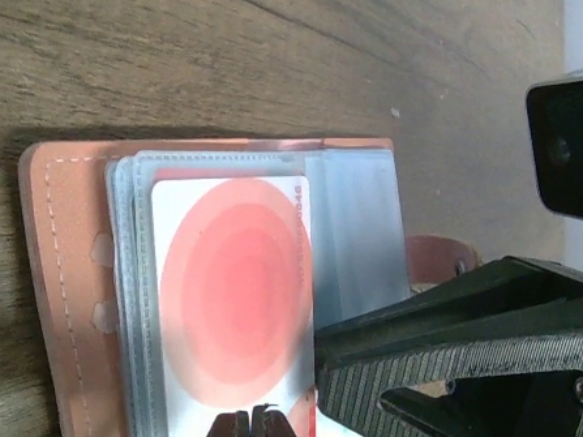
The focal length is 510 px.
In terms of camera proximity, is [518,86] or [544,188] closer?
[544,188]

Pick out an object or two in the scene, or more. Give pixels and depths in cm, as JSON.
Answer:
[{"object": "whitish credit card", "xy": [236, 292], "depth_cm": 11.7}]

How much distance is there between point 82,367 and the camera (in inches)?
3.52

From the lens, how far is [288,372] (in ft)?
0.43

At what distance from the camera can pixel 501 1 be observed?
38.2cm

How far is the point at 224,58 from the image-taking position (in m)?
0.14

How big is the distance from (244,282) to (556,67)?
562 millimetres

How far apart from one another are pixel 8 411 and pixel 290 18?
0.431 ft

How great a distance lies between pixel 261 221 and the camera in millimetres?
123

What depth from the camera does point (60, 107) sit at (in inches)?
3.73

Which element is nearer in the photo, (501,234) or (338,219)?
(338,219)

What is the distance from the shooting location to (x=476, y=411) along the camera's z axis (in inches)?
6.38

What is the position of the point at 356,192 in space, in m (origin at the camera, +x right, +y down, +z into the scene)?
(0.020, -0.008, 0.167)

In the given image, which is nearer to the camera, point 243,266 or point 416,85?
point 243,266

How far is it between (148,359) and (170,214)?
29 millimetres

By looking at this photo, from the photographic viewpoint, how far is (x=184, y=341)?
0.10m

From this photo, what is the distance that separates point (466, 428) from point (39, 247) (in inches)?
5.10

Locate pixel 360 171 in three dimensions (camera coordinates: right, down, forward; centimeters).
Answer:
(2.2, -1.5, 16.9)
